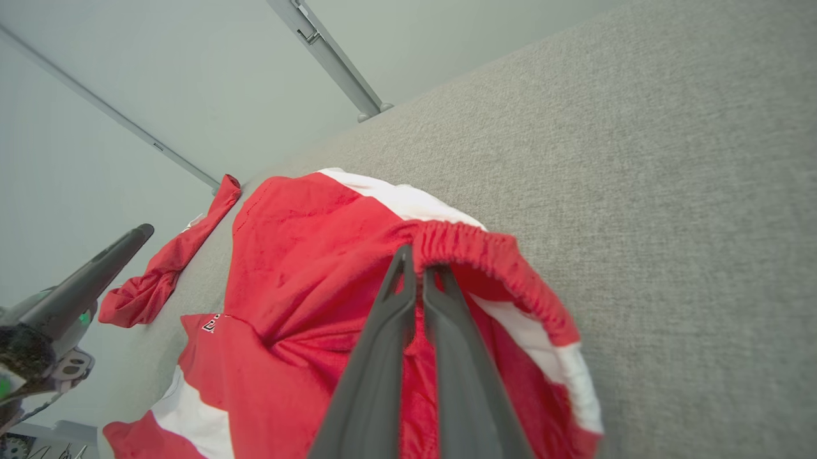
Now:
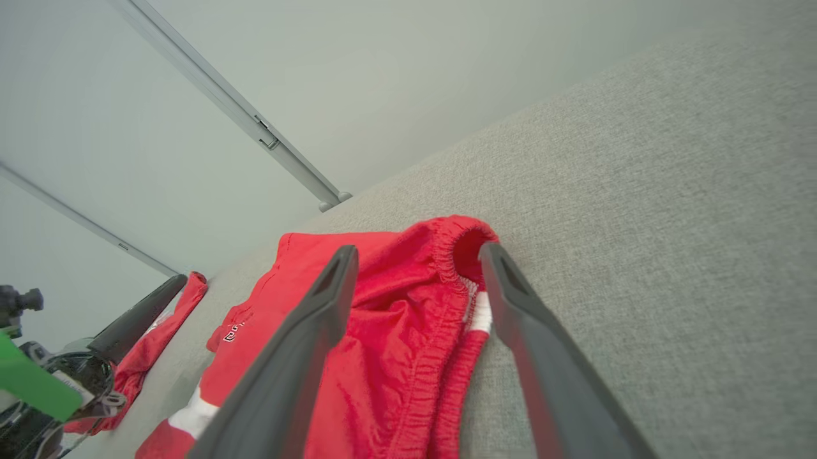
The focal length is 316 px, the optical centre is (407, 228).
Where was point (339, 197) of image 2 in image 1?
[381, 108]
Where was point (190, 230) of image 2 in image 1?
[222, 134]
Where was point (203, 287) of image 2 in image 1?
[236, 192]
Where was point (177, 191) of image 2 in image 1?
[208, 89]
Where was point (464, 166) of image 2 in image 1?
[584, 56]
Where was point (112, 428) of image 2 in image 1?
[148, 322]
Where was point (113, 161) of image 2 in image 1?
[141, 49]
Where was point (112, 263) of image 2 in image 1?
[147, 162]
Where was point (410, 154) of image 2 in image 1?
[471, 61]
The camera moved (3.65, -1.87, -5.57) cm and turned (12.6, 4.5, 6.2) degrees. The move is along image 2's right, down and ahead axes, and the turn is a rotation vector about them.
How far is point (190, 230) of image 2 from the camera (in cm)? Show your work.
Match in image 1: (222, 134)
Lens distortion: small
With the camera's turn undone = (222, 134) rotated by (-12.6, -4.5, -6.2) degrees = (188, 225)
Disparity in y = 225 − 230 = -5 px, too small to triangulate
Depth by eye ≈ 101.9 cm
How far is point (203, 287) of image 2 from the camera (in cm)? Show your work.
Match in image 1: (236, 192)
Lens distortion: small
With the camera's turn undone = (236, 192) rotated by (-12.6, -4.5, -6.2) degrees = (202, 283)
Disparity in y = 283 − 287 = -4 px, too small to triangulate
Depth by eye ≈ 53.6 cm
